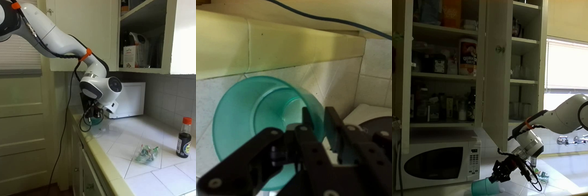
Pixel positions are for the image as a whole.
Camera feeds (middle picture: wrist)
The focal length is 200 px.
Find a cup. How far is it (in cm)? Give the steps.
Pixel: (232, 117)
Edge pixels: (213, 123), (319, 103)
Size in pixels = sqrt((319 - 213)^2 + (123 - 103)^2) = 108 px
True size ≈ 10.2 cm
Depth = focal length * true size / size in pixels = 200 * 10.2 / 108 = 18.9 cm
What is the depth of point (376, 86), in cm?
58.4
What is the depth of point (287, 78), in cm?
27.4
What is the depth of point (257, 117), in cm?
21.0
